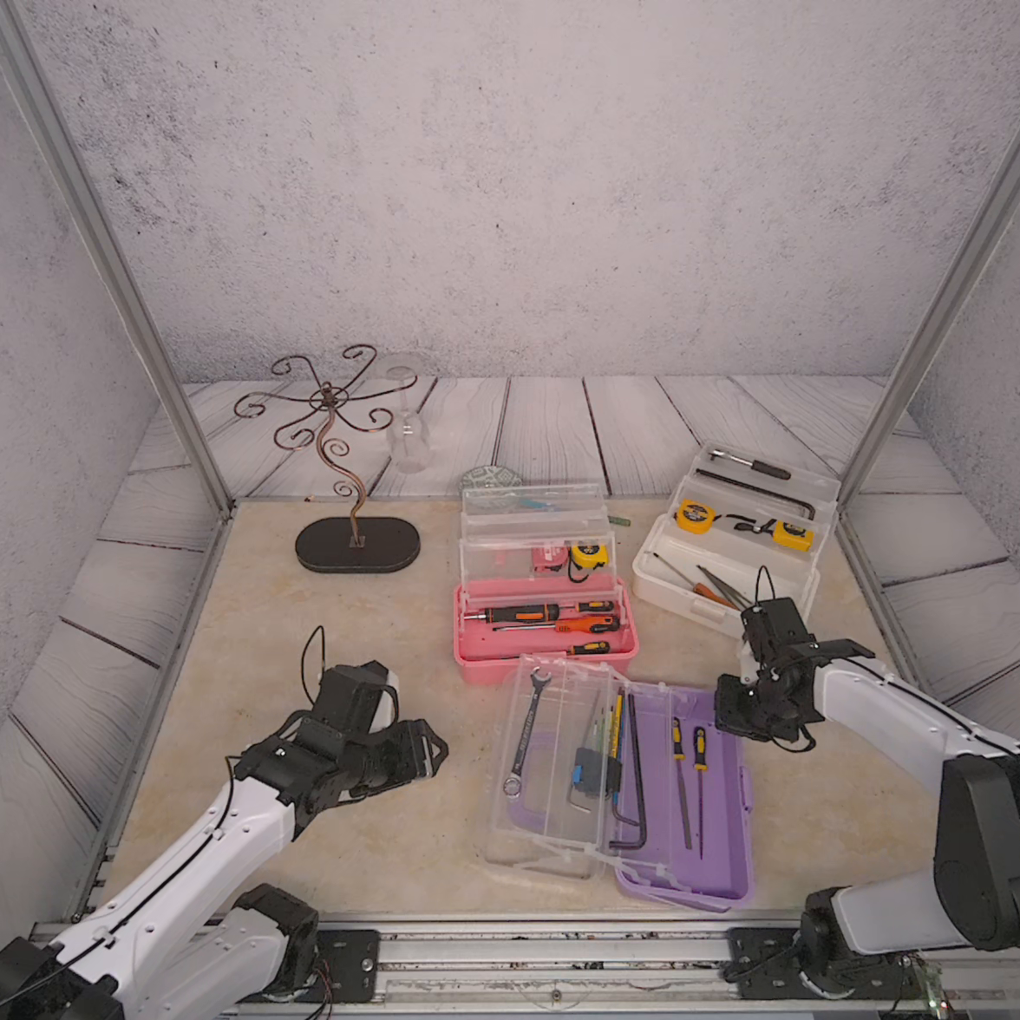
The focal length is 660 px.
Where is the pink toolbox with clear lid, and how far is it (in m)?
(538, 576), 1.029 m
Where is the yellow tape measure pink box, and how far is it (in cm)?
(598, 556), 102.8 cm
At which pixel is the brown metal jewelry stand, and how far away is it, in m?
(350, 545), 1.144 m
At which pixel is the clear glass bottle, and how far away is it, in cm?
(409, 438), 106.0 cm
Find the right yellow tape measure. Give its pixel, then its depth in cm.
(794, 536), 105.1 cm
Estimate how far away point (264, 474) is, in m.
1.23
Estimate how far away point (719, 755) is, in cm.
90.5
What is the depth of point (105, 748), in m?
0.91
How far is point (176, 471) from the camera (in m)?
1.12
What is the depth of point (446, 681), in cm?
99.6
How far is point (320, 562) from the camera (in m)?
1.12
